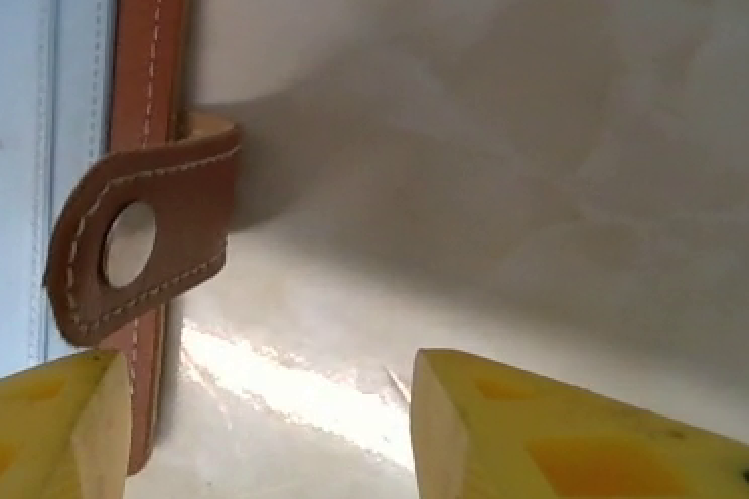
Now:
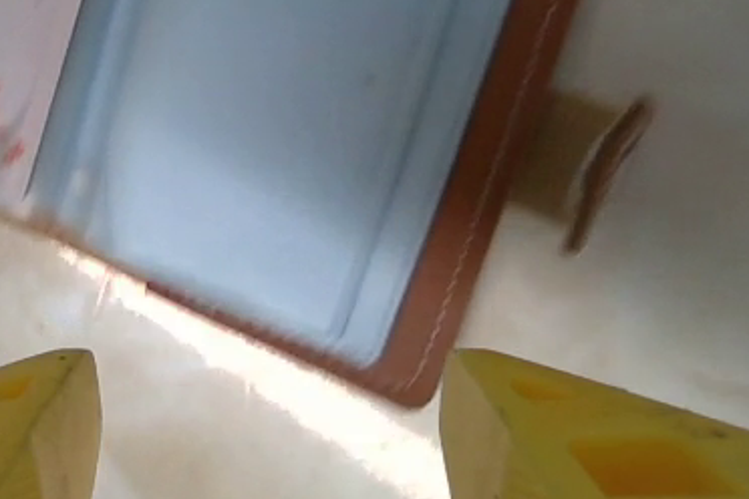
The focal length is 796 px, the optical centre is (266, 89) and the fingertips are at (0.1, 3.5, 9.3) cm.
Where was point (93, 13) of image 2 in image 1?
out of view
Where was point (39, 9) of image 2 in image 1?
out of view
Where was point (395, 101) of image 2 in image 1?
[27, 156]
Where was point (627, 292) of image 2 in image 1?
[316, 300]
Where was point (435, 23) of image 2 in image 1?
[44, 69]
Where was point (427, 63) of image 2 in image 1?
[47, 111]
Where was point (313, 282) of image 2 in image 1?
[0, 354]
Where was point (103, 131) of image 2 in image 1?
out of view
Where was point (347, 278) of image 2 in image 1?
[31, 342]
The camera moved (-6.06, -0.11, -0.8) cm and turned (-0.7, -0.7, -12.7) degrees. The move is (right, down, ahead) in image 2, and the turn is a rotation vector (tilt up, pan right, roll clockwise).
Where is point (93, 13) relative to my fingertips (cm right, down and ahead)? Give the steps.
In image 1: out of view, so can't triangulate
Depth ≈ 15.4 cm
Right of the camera = (x - centre x) × depth / focal length = (93 - 266) × 15.4 / 796 = -3.3 cm
Down from the camera = (y - centre y) × depth / focal length = (13 - 89) × 15.4 / 796 = -1.5 cm
Offset = (right, down, depth) - fingertips = (-3.3, -1.5, 15.4) - (0.1, 3.5, 9.3) = (-3.4, -5.0, 6.1) cm
If I closed now, would that point be between the fingertips? no
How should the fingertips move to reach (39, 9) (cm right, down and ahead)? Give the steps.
In image 1: out of view, so can't triangulate
Depth ≈ 15.5 cm
Right of the camera = (x - centre x) × depth / focal length = (39 - 266) × 15.5 / 796 = -4.4 cm
Down from the camera = (y - centre y) × depth / focal length = (9 - 89) × 15.5 / 796 = -1.6 cm
Offset = (right, down, depth) - fingertips = (-4.4, -1.6, 15.5) - (0.1, 3.5, 9.3) = (-4.5, -5.1, 6.2) cm
If I closed now, would that point be between the fingertips? no
